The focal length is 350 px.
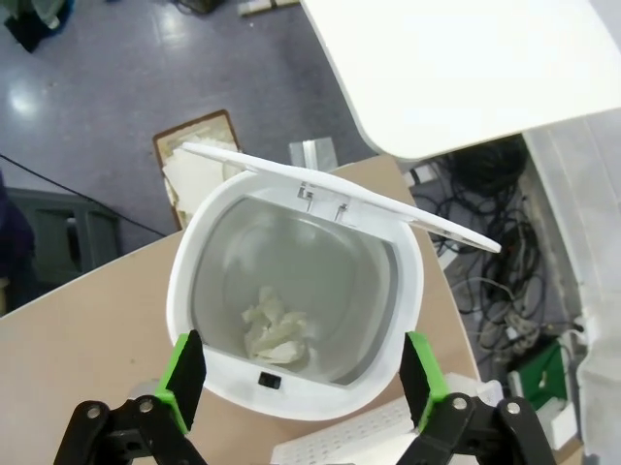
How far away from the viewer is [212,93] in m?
1.209

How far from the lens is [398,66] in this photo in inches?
13.62

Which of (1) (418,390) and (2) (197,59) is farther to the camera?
(2) (197,59)

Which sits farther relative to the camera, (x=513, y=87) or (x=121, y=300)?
(x=513, y=87)

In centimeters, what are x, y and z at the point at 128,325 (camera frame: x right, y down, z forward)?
(-17.2, 8.0, 29.5)

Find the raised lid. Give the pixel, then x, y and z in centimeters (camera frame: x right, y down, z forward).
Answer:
[340,189], at (1.4, -2.5, 16.9)

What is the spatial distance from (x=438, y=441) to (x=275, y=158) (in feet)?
3.939

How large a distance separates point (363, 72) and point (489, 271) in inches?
43.63

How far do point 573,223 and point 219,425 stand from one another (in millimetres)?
1447

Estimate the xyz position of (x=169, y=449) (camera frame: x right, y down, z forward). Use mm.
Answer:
(-35, 53, 72)

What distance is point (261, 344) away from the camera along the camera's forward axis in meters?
0.204

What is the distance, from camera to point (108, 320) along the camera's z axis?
0.962ft

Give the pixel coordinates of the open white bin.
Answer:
(296, 292)

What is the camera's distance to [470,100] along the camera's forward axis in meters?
0.350

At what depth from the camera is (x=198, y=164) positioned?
996 millimetres

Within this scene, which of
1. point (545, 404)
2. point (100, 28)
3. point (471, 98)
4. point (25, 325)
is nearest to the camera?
point (25, 325)

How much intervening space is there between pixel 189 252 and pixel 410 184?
3.728ft

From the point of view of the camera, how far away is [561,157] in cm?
110.1

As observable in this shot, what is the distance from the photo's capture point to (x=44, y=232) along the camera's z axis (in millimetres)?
709
